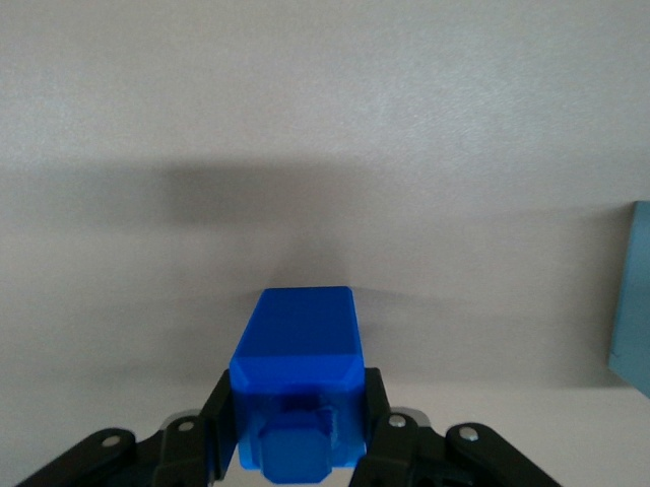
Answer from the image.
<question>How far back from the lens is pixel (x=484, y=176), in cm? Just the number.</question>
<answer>18.6</answer>
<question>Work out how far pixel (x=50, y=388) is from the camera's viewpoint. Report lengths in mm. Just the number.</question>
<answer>212</answer>
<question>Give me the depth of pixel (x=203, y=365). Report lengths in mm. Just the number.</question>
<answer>209</answer>
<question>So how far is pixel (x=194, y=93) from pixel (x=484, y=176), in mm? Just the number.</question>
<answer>141</answer>
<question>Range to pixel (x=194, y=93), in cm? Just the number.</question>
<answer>17.8</answer>
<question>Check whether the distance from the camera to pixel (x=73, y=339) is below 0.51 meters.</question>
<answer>Yes</answer>
